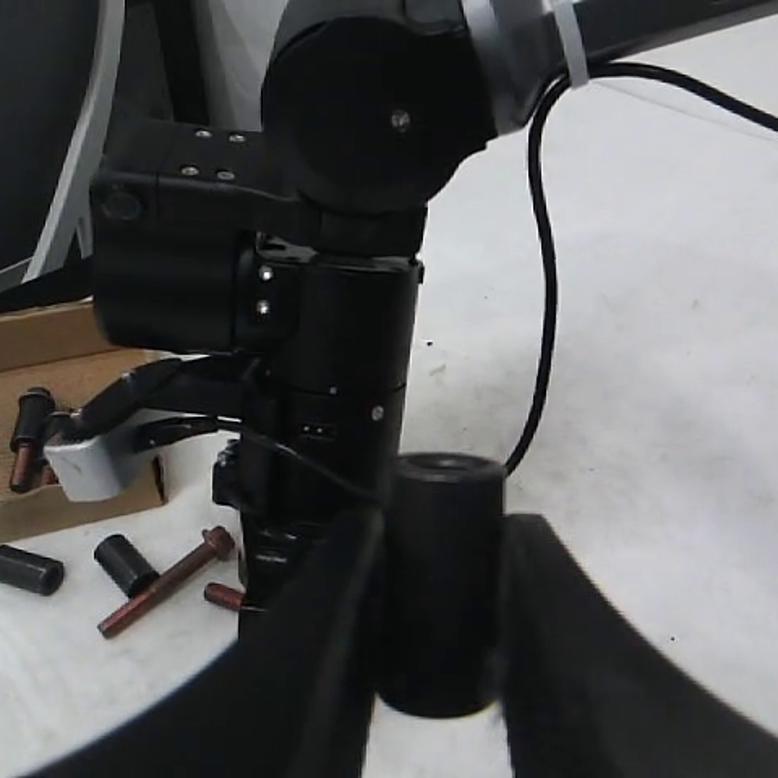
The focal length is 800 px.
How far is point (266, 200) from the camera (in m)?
0.259
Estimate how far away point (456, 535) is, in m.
0.109
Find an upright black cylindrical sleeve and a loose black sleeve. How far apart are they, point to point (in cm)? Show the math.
Upright black cylindrical sleeve: at (441, 608), depth ≈ 10.8 cm
Loose black sleeve: at (25, 569), depth ≈ 40.2 cm
Offset across the image ≈ 21.7 cm
Depth offset = 40.2 - 10.8 = 29.4 cm
Distance = √(offset across the image² + depth offset²) = √(21.7² + 29.4²) = 36.5 cm
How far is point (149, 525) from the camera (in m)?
0.443
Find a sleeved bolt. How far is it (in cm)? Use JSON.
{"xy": [28, 435], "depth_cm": 47.2}
